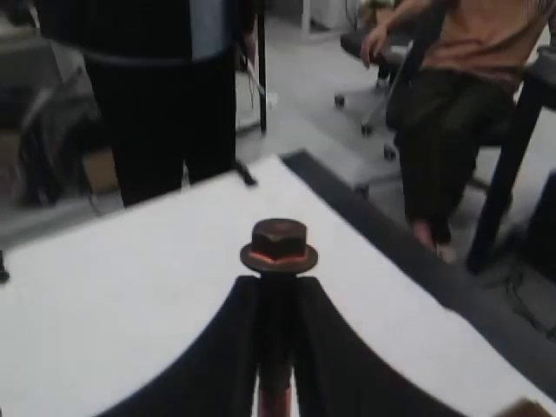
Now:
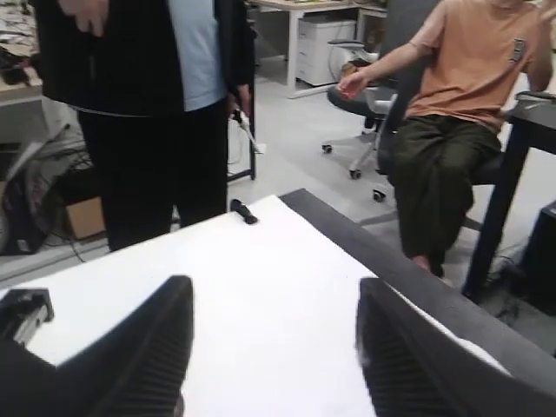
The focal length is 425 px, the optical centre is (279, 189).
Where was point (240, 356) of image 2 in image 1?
hidden
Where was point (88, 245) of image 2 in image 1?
[103, 197]
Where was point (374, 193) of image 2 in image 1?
[385, 151]
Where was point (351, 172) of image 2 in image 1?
[362, 128]
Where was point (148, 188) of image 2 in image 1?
[156, 147]
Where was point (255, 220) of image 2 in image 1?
[255, 182]
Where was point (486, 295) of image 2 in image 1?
[489, 257]
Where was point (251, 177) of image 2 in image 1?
[261, 131]
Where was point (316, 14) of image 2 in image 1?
out of view
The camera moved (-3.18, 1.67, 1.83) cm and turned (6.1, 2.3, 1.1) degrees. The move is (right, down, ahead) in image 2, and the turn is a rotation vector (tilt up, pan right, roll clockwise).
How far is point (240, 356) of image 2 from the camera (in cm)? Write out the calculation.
Same point in image 1: hidden, so can't triangulate
Depth by eye ≈ 50.2 cm
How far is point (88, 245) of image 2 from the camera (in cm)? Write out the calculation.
Same point in image 1: (103, 197)
Lens distortion: small
Without the rotation = (103, 197) rotated by (-6.1, -2.3, -1.1) degrees = (82, 247)
Disparity in x = 82 - 88 = -6 px, too small to triangulate
Depth by eye ≈ 179.4 cm
